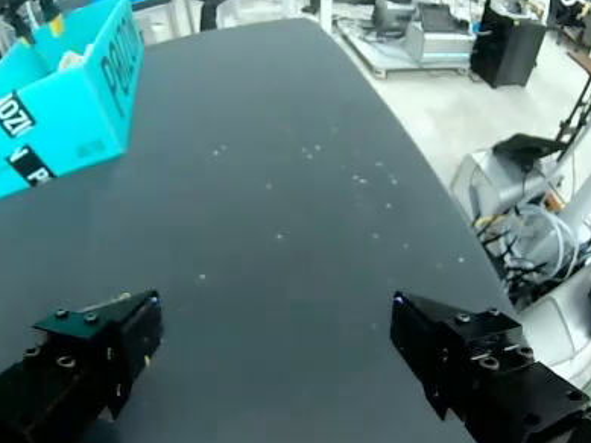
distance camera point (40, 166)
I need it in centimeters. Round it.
36 cm
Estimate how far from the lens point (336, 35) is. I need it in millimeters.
2094 mm
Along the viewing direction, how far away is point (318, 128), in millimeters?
431 mm
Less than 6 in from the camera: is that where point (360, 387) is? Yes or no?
no
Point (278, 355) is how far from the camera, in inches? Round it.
11 in
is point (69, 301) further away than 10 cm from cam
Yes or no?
yes
